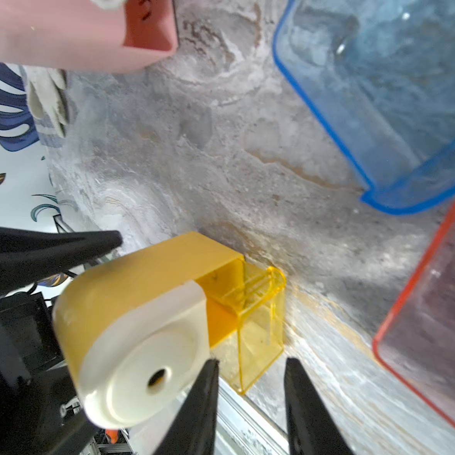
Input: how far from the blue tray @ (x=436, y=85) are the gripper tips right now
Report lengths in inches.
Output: 4.0 in
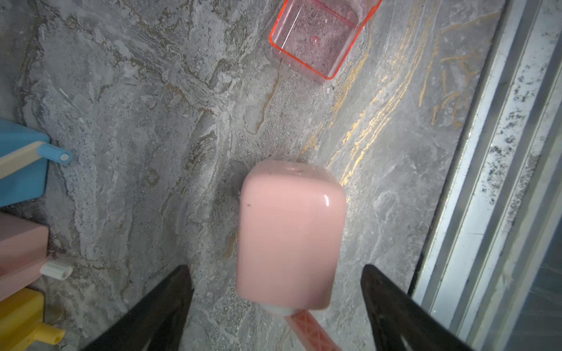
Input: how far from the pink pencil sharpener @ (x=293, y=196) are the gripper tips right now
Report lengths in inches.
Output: 1.5 in
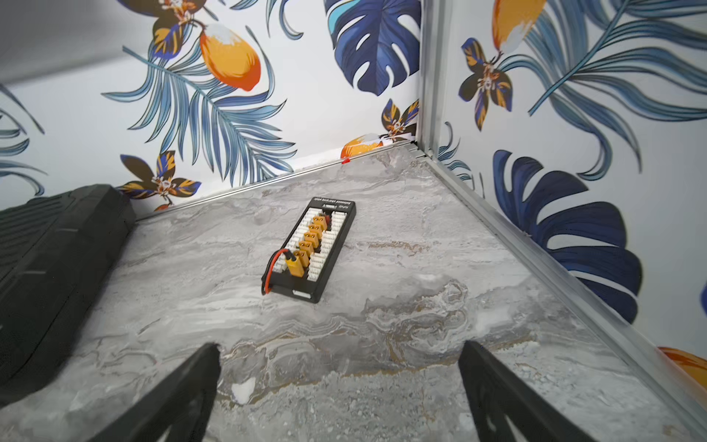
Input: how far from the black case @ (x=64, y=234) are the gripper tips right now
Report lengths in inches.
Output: 16.5 in
